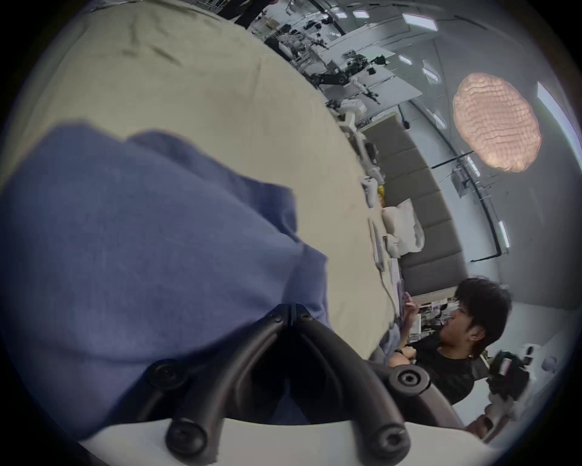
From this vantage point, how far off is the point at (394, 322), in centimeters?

42.9

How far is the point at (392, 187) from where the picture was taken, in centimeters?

83.4

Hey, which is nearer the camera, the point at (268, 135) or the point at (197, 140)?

point at (197, 140)

